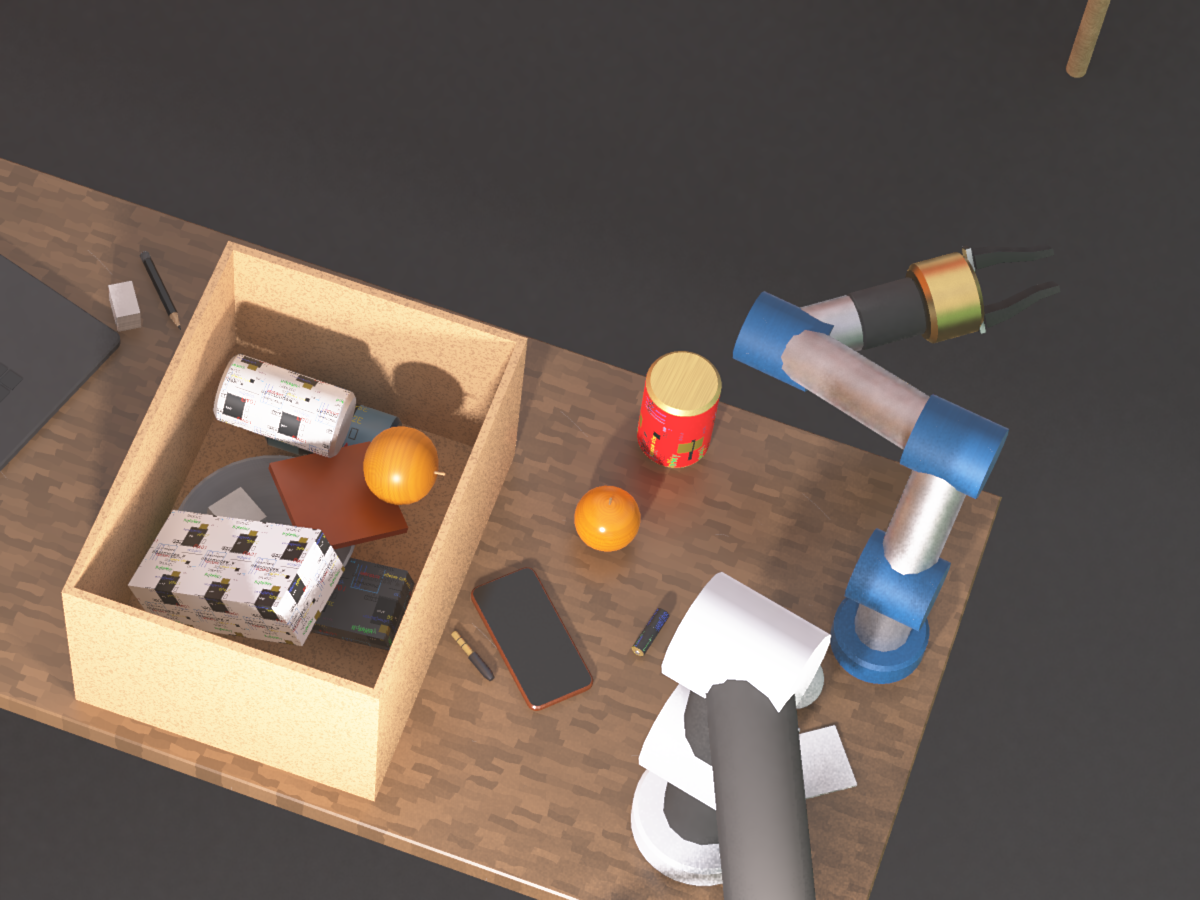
does the block @ (124, 306) exceed 200cm in distance from the camera
True or false?

true

I'm checking: the pencil @ (160, 287) further than 500cm from the camera? True or false?

false

Which one is more distant from the lens: the can @ (678, 409) or the point at (590, 119)?

point at (590, 119)

What's the camera depth reading for the point at (915, 779)? Measure in cm. Digits only.

408

Compare the depth of the box @ (366, 604) and the point at (545, 218); which is closer to the camera?

box @ (366, 604)

Camera distance of the point at (267, 351)? Measure in cm. Digits only.

332

What's the distance to the point at (748, 651) from the camera position? Measure in cm. Digits only.

283

